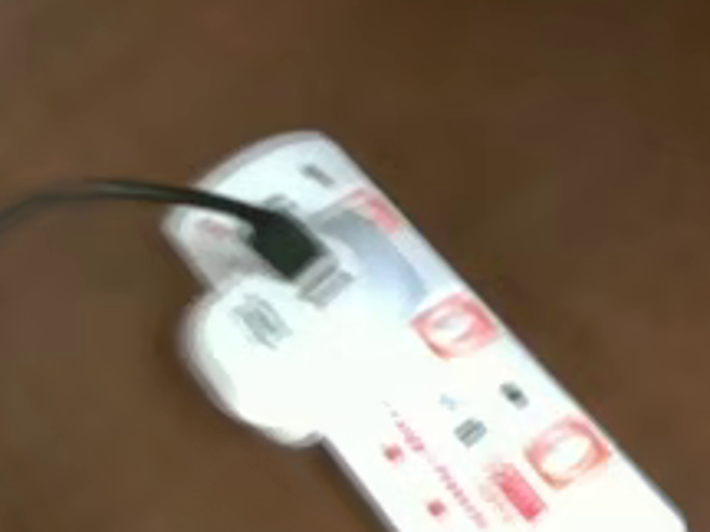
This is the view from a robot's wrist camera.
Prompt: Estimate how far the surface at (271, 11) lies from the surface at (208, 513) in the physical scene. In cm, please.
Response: 21.4 centimeters

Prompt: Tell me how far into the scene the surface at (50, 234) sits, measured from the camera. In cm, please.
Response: 43.7 centimeters

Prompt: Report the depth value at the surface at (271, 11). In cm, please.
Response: 45.6 centimeters

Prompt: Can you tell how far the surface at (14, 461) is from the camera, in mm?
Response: 394 millimeters

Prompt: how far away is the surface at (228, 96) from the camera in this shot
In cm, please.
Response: 44.2 centimeters

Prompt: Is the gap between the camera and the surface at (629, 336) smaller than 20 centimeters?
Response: no

